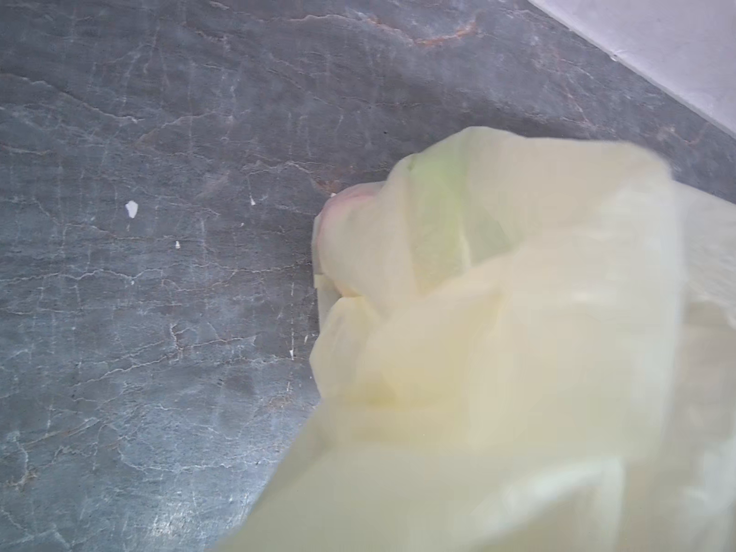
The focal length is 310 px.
**Estimate depth: pixel (165, 421). Answer in millimetres.**
204

**What's the z-distance of pixel (311, 151) from the camera, in millimetres?**
240

**Does pixel (196, 284) fall at a range of less than 90 millimetres from the camera? Return a boolean.**
false

**Given 190 millimetres, is pixel (366, 167) nearer the camera than that? Return a boolean.**
false

**Need depth of pixel (222, 84) from the camera. Answer in millimetres.**
232

**Could you estimate how far pixel (249, 115) is from the camera, in millimetres?**
233

**Pixel (97, 335) is how far from the camera, in millimetres?**
202

